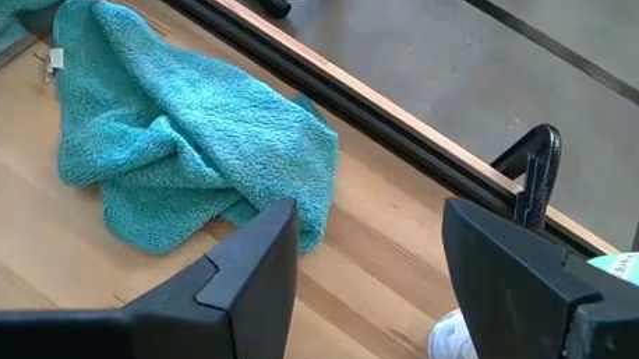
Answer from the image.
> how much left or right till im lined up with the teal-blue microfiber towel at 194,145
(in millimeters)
112 millimeters to the left
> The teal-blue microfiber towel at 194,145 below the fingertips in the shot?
no
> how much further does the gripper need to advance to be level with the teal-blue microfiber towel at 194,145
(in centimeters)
20.7 centimeters
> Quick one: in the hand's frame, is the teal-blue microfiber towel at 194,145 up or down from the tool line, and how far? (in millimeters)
63 millimeters down
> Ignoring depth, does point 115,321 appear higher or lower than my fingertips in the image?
lower
